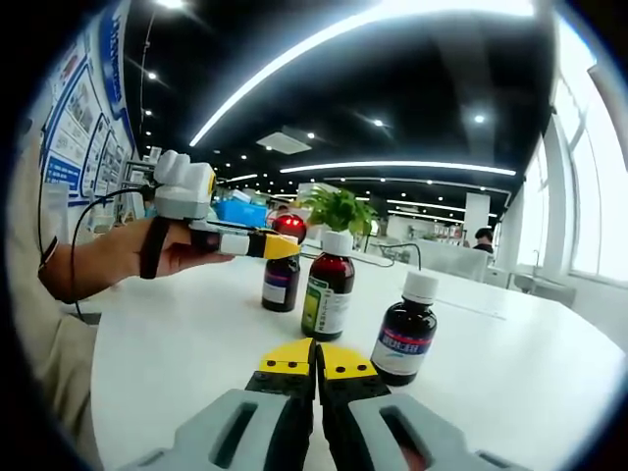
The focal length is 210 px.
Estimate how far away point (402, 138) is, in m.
3.172
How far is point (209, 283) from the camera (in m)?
0.302
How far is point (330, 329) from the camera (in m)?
0.200
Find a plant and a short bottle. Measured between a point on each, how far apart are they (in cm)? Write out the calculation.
Plant: at (337, 210), depth ~ 92.5 cm
Short bottle: at (282, 272), depth ~ 25.8 cm
Offset in the image plane ~ 21.2 cm
Depth offset = 92.5 - 25.8 = 66.7 cm
Straight-line distance = sqrt(offset in the image plane**2 + depth offset**2) = sqrt(21.2**2 + 66.7**2) = 70.0 cm
